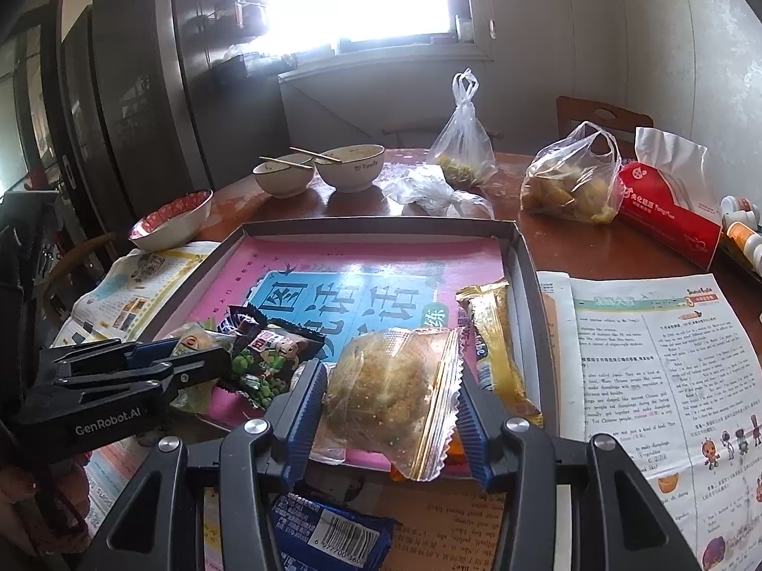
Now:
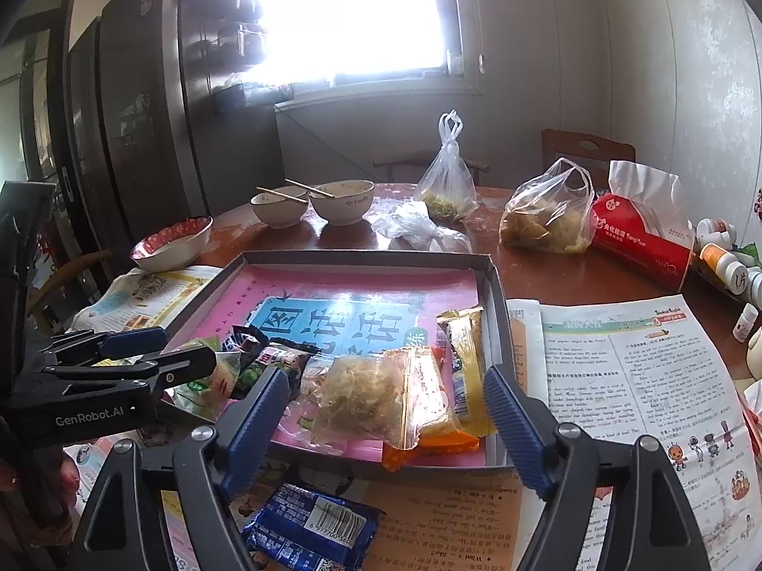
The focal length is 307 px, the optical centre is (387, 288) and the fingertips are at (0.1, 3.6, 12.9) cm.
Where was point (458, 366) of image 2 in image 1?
[483, 353]
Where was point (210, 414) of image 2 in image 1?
[202, 409]
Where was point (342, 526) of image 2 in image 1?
[352, 544]
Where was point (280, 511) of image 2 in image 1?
[280, 524]
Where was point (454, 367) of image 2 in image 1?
[478, 353]
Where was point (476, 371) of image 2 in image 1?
[504, 358]
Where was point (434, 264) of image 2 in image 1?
[453, 231]
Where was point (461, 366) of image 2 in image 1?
[486, 352]
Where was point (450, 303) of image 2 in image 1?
[472, 275]
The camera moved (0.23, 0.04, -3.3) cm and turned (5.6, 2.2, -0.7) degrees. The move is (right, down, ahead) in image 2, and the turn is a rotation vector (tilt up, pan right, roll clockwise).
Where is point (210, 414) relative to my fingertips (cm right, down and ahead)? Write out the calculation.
Match in image 1: (202, 409)
Lens distortion: large, but it has little effect on this depth
Corrected for the turn = (202, 409) rotated by (-5.6, -2.2, 0.7) degrees = (175, 446)
Disparity in x = 175 − 210 = -35 px
Pixels from centre = 175 − 387 = -212 px
Depth = (focal length × move right − pixels from centre × move ahead) ÷ disparity = (307 × 0.23 − (-212) × (-3.3)) ÷ (-35) = (70.61 − 699.6) ÷ (-35) = -628.99 ÷ (-35) = 18.0 cm
Right of the camera ≈ -12.7 cm
Down from the camera ≈ 9.1 cm
Offset = (right, down, depth) − fingertips = (-12.7, 9.1, 18.0) − (0.1, 3.6, 12.9) = (-12.8, 5.5, 5.1) cm
Would the fingertips close on that exact spot? no
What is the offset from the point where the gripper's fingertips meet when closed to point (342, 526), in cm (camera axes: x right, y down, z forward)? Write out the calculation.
Match in image 1: (352, 544)
Lens distortion: too large to triangulate
Depth ≈ 12.2 cm
Right of the camera ≈ -2.3 cm
Down from the camera ≈ 12.4 cm
Offset = (right, down, depth) − fingertips = (-2.3, 12.4, 12.2) − (0.1, 3.6, 12.9) = (-2.4, 8.8, -0.7) cm
Would the fingertips close on that exact spot? no
